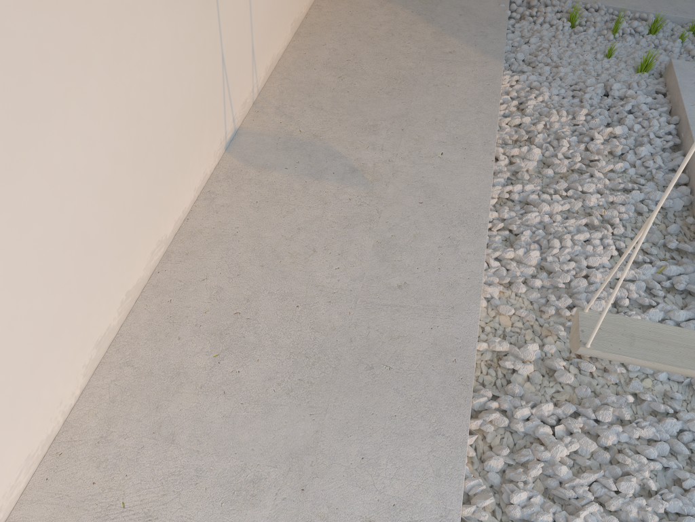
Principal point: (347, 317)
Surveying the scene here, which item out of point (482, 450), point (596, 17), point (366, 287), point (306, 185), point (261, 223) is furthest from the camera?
point (596, 17)

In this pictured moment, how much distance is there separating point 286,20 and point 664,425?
242 centimetres

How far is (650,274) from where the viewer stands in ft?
7.13

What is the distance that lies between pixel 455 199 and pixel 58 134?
145 centimetres

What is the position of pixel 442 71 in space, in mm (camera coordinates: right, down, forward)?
(469, -1207, 2945)

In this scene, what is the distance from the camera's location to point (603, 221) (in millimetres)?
2378

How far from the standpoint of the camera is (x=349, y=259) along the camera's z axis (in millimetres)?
2076

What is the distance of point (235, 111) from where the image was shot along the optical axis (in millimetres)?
2448

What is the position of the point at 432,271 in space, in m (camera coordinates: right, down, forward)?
(0.29, -0.16, 2.07)

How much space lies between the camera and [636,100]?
286cm

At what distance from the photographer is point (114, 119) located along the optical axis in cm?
156

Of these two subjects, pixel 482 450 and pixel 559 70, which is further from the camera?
pixel 559 70

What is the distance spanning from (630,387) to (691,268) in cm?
62

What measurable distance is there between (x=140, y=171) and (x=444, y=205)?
3.66 ft

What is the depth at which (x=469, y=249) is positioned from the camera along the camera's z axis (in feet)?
7.05

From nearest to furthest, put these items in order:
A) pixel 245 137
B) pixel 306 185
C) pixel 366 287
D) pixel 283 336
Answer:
pixel 283 336, pixel 366 287, pixel 306 185, pixel 245 137

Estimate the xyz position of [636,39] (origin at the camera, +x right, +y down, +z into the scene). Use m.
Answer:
(1.61, -1.55, 3.34)

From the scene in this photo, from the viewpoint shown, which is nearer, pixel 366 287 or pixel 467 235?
pixel 366 287

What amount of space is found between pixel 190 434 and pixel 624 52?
305 centimetres

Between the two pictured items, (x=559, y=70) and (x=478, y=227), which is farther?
(x=559, y=70)

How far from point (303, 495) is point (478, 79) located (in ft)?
7.41

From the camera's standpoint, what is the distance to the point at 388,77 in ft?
9.44

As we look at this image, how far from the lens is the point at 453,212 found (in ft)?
7.46
